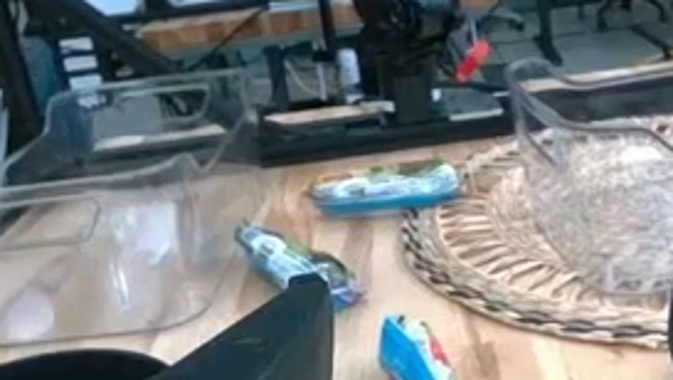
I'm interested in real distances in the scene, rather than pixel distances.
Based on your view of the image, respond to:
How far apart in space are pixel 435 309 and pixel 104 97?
43.4 centimetres

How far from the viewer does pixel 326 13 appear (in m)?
1.700

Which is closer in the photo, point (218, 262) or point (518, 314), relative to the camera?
point (518, 314)

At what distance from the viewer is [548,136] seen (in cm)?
46.2

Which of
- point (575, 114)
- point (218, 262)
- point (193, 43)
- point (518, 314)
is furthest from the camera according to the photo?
point (193, 43)

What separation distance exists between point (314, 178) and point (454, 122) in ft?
0.468

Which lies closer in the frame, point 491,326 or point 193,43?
point 491,326

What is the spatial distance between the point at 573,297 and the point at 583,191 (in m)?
0.061

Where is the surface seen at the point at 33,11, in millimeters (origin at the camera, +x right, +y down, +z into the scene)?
(-271, -162, 767)

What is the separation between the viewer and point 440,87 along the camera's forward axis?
780 millimetres

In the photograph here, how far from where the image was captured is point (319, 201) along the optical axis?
2.050ft

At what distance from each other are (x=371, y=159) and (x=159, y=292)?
10.96 inches

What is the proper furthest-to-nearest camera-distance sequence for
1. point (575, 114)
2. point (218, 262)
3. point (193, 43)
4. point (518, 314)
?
point (193, 43), point (575, 114), point (218, 262), point (518, 314)

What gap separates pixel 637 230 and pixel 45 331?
37.0 cm

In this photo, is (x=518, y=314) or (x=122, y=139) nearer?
(x=518, y=314)

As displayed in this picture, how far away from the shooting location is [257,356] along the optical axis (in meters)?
0.081

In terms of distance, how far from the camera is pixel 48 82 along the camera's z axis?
794 mm

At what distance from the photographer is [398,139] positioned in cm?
75.8

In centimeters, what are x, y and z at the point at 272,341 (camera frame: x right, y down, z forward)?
(-0.6, 1.6, 8.5)

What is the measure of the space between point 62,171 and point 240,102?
16.9cm

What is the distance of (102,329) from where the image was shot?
52.4 centimetres

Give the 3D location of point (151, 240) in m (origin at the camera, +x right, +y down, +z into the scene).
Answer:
(-0.117, 0.032, 0.542)

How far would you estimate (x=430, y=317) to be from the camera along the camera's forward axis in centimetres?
47.1
